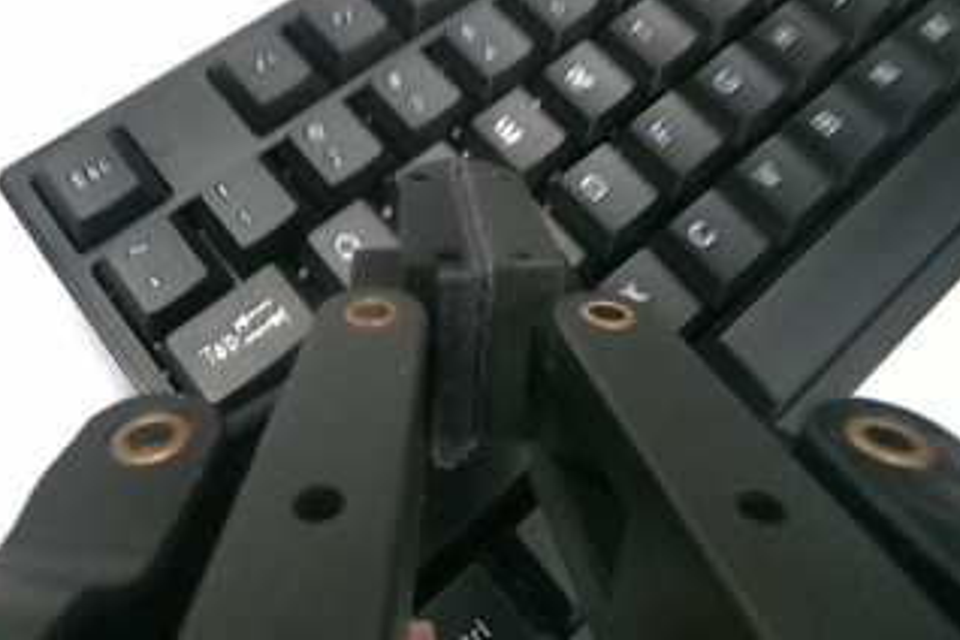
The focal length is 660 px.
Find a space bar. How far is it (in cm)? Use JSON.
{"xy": [861, 267], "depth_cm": 11.7}
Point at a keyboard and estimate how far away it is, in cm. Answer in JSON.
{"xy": [747, 86], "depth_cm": 12.8}
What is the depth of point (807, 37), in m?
0.133
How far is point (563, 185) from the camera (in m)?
0.118
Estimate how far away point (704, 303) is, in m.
0.114
